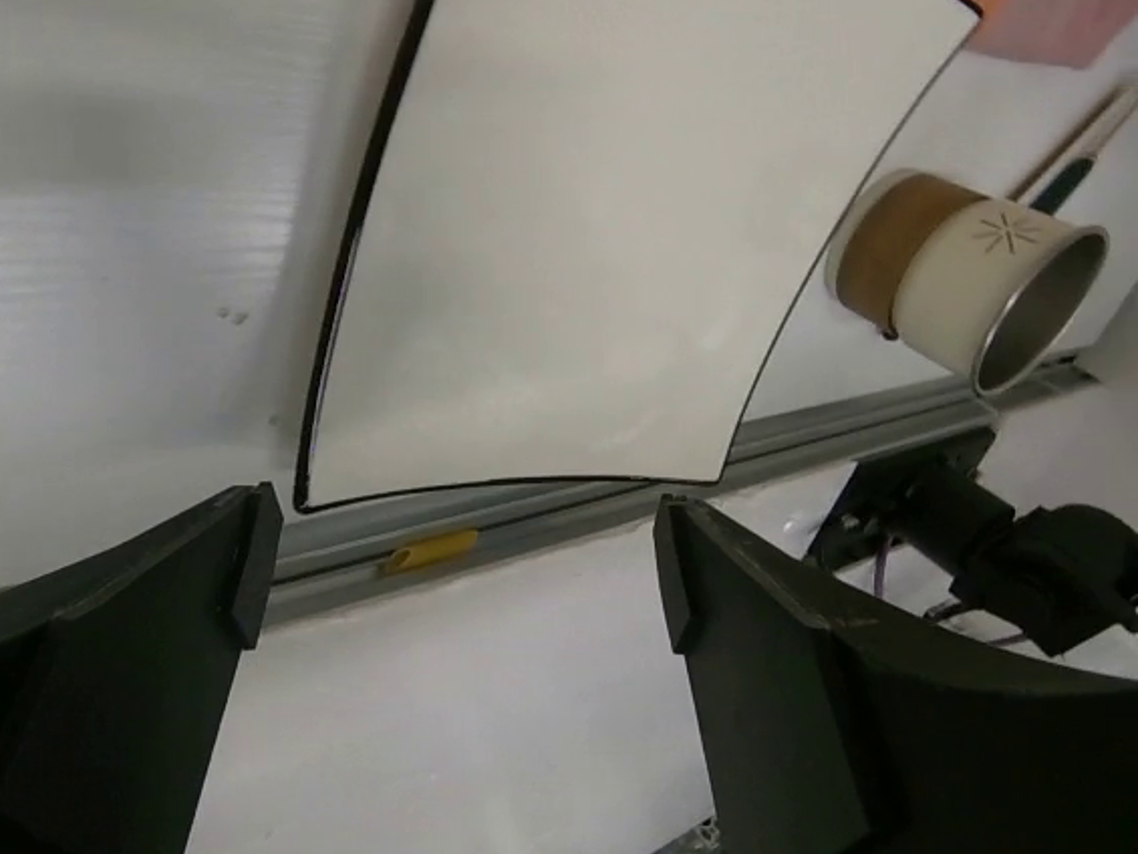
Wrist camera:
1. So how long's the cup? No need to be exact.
11 cm.
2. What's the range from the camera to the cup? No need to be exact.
31 cm.
